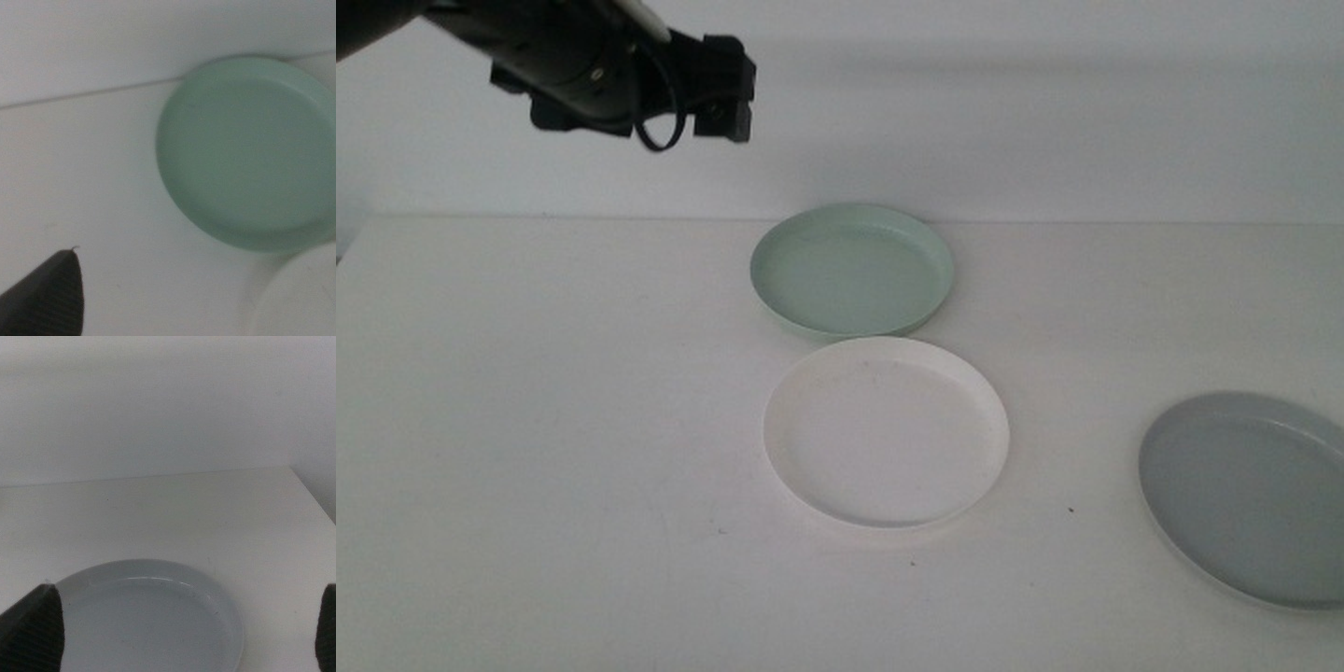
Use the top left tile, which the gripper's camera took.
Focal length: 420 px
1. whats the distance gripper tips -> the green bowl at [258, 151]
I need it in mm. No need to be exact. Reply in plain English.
Something like 309 mm.
